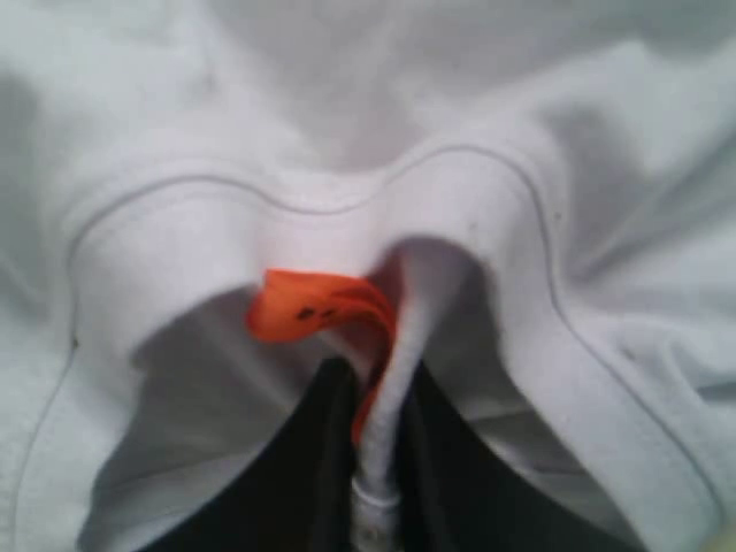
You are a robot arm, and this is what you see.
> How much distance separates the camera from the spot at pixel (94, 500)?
4.8 in
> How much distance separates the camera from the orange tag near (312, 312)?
4.3 in
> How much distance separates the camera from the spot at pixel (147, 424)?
4.6 in
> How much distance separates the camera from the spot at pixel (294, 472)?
3.0 in
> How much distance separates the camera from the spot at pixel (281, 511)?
2.6 in
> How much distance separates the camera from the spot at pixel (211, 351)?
4.4 in
